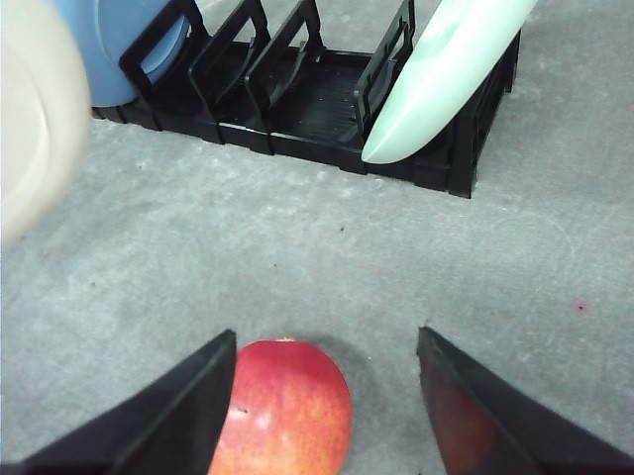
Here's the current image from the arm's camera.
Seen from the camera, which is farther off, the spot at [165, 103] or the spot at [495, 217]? The spot at [165, 103].
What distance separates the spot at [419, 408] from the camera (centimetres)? 25.7cm.
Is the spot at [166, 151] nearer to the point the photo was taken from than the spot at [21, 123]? No.
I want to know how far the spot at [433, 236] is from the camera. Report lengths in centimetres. 31.2cm.
